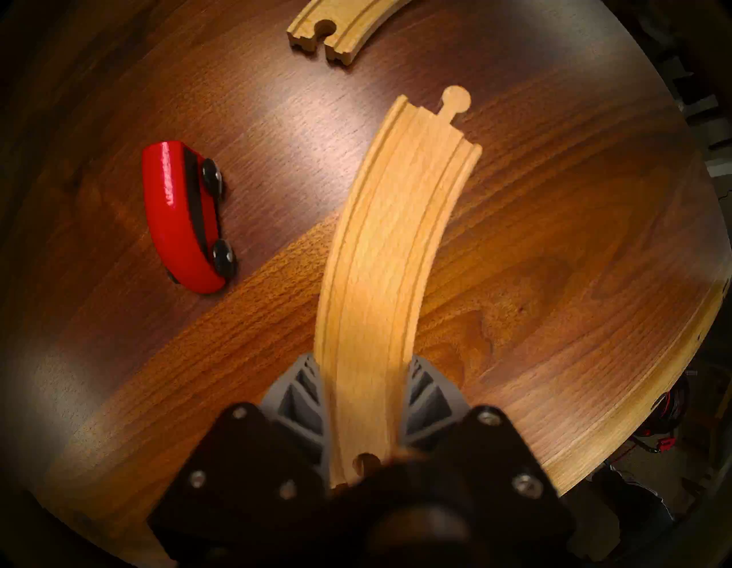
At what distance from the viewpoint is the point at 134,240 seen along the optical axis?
14.5 cm

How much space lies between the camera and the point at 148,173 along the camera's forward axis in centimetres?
10.8

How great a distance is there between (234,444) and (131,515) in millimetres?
230

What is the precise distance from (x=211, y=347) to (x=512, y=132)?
0.704 ft

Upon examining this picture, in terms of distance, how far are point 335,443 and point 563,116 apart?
0.225m

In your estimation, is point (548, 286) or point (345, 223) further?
point (548, 286)

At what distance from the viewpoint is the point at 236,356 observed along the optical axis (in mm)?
153

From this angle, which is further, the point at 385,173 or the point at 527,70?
the point at 527,70

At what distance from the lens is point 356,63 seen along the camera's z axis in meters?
0.143

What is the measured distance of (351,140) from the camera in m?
0.147

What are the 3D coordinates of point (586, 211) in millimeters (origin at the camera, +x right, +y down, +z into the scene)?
(138, -46, 156)

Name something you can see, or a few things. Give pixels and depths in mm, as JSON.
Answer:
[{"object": "red train", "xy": [180, 214], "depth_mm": 113}]

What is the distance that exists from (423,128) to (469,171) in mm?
24

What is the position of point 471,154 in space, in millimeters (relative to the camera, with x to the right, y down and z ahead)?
(41, -50, 102)

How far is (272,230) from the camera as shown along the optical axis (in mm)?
149

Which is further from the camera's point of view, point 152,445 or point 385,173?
point 152,445

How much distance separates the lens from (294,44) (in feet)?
0.456

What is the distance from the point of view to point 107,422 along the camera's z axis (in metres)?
0.153
